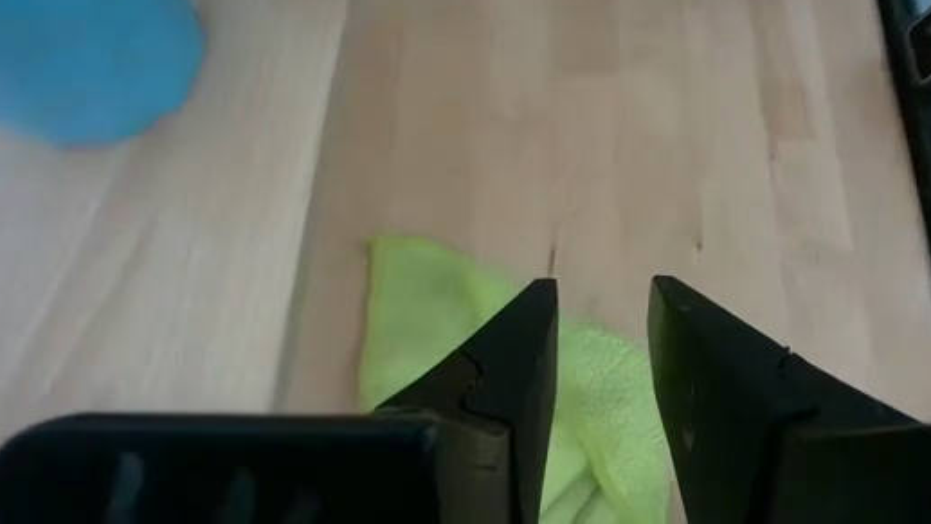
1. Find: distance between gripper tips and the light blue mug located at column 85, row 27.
Approximately 16.0 centimeters
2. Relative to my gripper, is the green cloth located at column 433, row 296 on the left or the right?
Left
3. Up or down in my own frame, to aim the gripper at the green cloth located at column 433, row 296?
Down
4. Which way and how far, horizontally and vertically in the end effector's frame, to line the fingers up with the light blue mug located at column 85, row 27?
Left by 13.7 centimeters and up by 4.7 centimeters
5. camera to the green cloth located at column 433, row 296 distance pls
Approximately 32.8 centimeters
